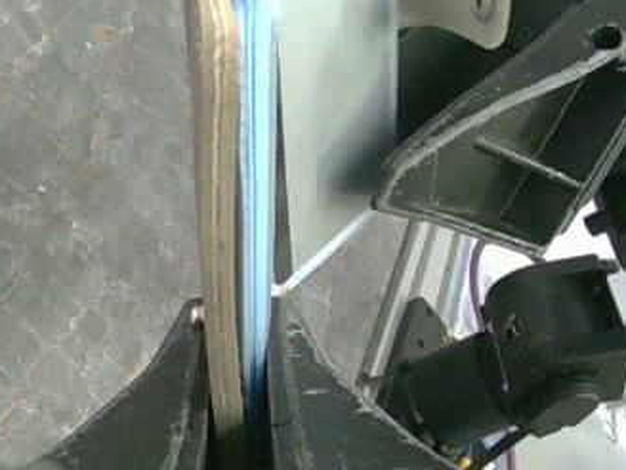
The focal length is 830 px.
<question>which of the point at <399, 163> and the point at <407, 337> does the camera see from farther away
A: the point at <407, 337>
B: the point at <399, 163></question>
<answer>A: the point at <407, 337></answer>
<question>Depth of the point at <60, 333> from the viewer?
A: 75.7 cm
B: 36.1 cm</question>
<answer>B: 36.1 cm</answer>
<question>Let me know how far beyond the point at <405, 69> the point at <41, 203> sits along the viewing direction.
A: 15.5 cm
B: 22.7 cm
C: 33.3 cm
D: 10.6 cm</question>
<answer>A: 15.5 cm</answer>
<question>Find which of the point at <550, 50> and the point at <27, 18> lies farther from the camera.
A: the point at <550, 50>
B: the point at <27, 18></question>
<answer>B: the point at <27, 18></answer>
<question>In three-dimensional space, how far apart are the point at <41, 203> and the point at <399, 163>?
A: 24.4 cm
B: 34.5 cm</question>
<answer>A: 24.4 cm</answer>
